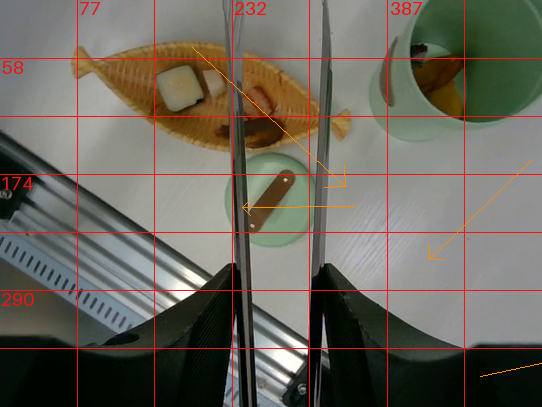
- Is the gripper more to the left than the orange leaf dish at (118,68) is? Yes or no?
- no
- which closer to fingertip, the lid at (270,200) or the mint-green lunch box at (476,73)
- the lid
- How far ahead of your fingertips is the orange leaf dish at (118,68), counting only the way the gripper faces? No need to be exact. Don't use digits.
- twenty-eight centimetres
